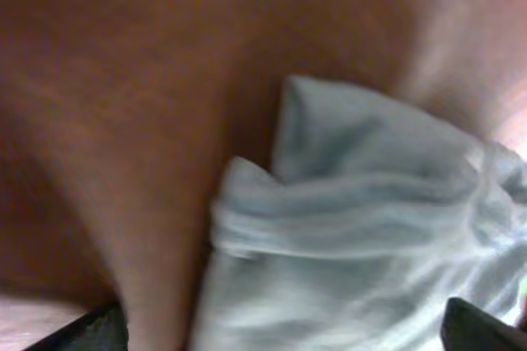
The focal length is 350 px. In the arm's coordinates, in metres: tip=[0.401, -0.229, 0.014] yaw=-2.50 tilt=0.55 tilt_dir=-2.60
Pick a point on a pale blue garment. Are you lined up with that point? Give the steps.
Pale blue garment: at (398, 216)
Going straight down, the gripper lands at: (251, 277)
Gap right in the image ≈ 0.052 m
Gap up in the image ≈ 0.011 m
Image right, in the arm's axes = (cos(yaw), sin(yaw)) = (cos(-2.50), sin(-2.50)) = (-0.801, -0.598)
Image up, in the arm's axes = (-sin(yaw), cos(yaw)) = (0.598, -0.801)
Move = gap right × image right + gap up × image up = 0.052 × (-0.801, -0.598) + 0.011 × (0.598, -0.801) = (-0.035, -0.040) m
Target = tip + move = (0.401, -0.229) + (-0.035, -0.040) = (0.366, -0.269) m
Distance to move = √((-0.035)² + (-0.040)²) = 0.053 m
Lined up (within 0.02 m)? 0.053 ≥ 0.02, so no
